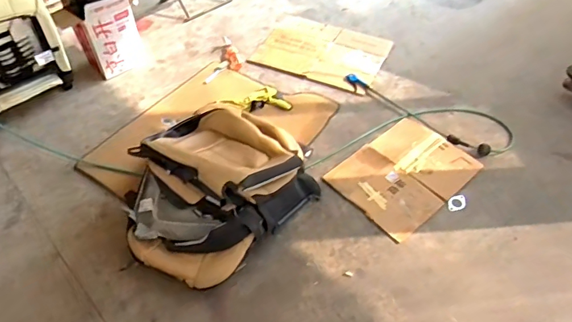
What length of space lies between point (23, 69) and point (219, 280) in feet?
4.760

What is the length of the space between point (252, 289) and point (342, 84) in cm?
130.1

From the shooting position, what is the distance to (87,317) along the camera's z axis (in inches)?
66.30

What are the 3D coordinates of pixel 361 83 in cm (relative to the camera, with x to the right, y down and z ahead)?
(42.3, -42.9, 246.2)

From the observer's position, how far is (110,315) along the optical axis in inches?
66.25

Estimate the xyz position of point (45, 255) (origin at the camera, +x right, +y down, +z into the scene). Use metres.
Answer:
(-1.016, 0.397, 1.864)

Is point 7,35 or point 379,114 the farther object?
point 379,114

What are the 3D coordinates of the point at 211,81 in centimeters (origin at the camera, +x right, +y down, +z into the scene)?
(-42.0, -45.3, 250.3)

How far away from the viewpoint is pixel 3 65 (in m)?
2.063

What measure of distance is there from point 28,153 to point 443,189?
2022mm

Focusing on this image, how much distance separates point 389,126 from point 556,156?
0.808m

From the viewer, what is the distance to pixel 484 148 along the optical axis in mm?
2131

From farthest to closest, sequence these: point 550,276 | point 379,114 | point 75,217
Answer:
1. point 379,114
2. point 75,217
3. point 550,276

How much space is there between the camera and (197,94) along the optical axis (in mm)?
2412

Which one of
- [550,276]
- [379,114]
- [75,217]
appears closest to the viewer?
[550,276]

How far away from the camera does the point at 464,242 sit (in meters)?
1.832

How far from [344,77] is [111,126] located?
131.9cm

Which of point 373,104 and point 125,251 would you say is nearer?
point 125,251

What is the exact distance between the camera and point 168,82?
2612 mm

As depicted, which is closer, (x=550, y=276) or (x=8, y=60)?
(x=550, y=276)

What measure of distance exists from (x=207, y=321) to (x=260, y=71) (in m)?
1.434

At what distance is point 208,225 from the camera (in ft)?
5.750

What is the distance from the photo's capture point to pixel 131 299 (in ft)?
5.662
